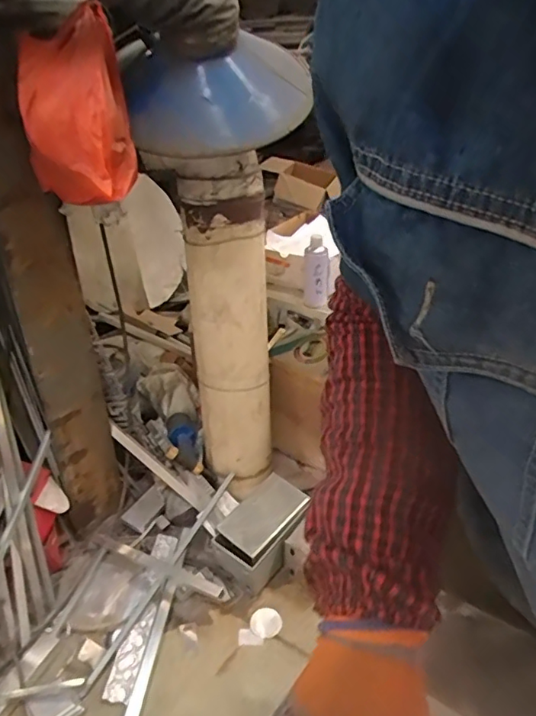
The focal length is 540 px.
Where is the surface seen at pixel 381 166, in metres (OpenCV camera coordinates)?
(0.049, -0.082, 0.232)

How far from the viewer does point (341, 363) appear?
415 millimetres

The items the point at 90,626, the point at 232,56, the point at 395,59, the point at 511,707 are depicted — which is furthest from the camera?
the point at 90,626

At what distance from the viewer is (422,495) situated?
1.188 feet

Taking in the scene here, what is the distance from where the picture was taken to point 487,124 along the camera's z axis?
202 mm

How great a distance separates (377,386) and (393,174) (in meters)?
0.20

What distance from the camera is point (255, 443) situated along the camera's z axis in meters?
1.56

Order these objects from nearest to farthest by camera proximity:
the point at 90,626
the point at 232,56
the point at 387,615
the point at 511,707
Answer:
1. the point at 387,615
2. the point at 511,707
3. the point at 232,56
4. the point at 90,626

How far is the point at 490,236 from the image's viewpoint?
21.1cm

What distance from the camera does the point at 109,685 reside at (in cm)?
119.3

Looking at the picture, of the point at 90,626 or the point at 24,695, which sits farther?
the point at 90,626

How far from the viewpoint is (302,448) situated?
5.641 ft

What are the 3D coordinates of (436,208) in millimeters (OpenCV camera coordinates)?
(67, -60, 217)

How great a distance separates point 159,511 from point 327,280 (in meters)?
0.81

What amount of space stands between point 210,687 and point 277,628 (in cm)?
19.7

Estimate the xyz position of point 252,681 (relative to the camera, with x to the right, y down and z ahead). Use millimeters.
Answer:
(-34, 720, 1214)

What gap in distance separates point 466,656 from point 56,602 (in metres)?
1.19

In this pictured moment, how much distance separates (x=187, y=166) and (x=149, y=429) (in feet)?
2.81

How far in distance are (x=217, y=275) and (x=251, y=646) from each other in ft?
2.89

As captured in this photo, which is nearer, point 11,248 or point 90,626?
point 11,248

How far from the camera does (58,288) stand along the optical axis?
1.26 m

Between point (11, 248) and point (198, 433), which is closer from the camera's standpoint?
point (11, 248)

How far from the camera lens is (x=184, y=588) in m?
1.38
